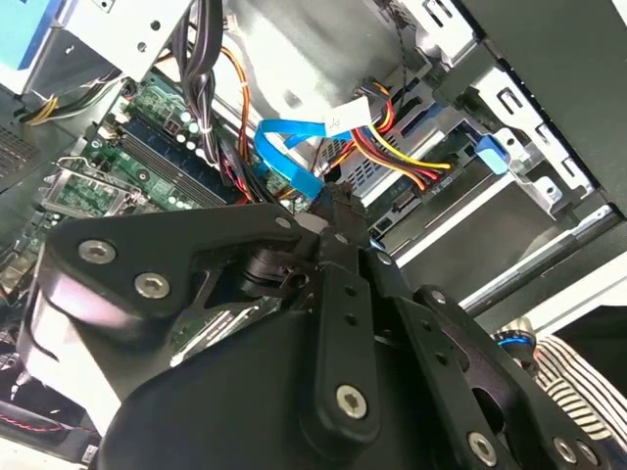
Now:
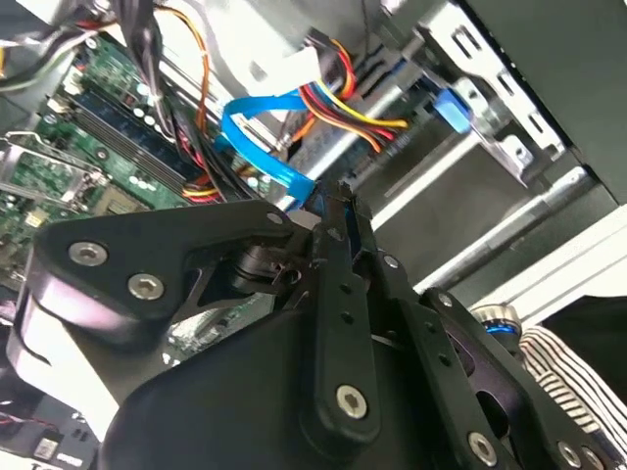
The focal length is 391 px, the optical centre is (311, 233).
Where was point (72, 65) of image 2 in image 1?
[120, 95]
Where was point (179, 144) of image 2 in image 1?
[223, 170]
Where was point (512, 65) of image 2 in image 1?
[550, 120]
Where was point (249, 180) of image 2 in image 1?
[283, 201]
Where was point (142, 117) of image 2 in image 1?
[184, 143]
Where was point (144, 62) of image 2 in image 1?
[199, 100]
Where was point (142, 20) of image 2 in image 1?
[203, 66]
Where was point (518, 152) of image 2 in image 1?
[549, 190]
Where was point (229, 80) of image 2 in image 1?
[264, 107]
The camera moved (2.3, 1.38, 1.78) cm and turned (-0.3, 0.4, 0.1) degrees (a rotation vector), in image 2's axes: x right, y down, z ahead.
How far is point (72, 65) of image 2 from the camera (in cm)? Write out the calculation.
Same point in image 1: (120, 95)
Lens distortion: small
With the camera's turn undone = (120, 95) rotated by (0.3, -0.4, -0.1) degrees = (116, 93)
Parallax in x = 116 − 72 = 44 px
Pixels from centre = 116 − 311 = -195 px
Depth = (focal length × move right − pixels from centre × move ahead) ÷ parallax = (391 × 2.3 − (-195) × 1.78) ÷ 44 = (899.3 − (-347.1)) ÷ 44 = 1246.4 ÷ 44 = 28.3 cm
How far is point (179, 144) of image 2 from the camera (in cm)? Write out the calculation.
Same point in image 1: (223, 170)
Lens distortion: small
With the camera's turn undone = (223, 170) rotated by (0.3, -0.4, -0.1) degrees = (220, 168)
Parallax in x = 220 − 179 = 41 px
Pixels from centre = 220 − 311 = -91 px
Depth = (focal length × move right − pixels from centre × move ahead) ÷ parallax = (391 × 2.3 − (-91) × 1.78) ÷ 41 = (899.3 − (-161.98)) ÷ 41 = 1061.28 ÷ 41 = 25.9 cm
